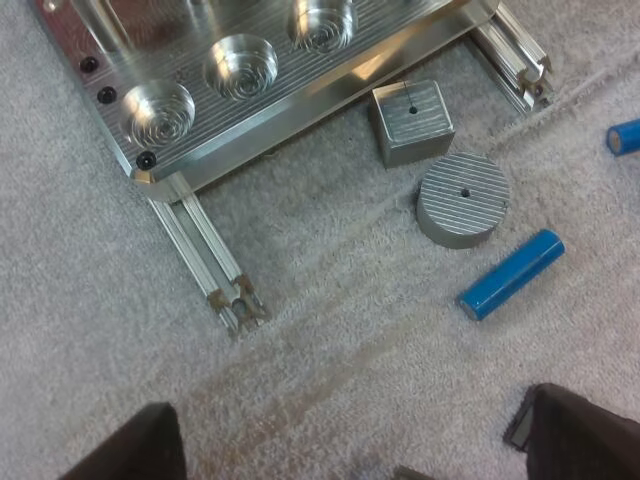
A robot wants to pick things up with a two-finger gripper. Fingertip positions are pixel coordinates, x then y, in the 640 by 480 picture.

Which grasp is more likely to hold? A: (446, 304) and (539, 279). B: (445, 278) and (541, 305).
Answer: B

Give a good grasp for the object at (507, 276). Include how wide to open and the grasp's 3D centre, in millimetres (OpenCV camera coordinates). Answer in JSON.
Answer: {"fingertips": [[451, 319], [564, 235]], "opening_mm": 84, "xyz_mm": [102, 15, 352]}

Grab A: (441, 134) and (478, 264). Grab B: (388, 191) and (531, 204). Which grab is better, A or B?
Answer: B

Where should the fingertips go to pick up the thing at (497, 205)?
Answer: [[403, 182], [514, 231]]

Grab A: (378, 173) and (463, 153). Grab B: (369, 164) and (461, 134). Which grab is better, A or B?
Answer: B

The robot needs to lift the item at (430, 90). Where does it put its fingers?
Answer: [[349, 162], [477, 124]]

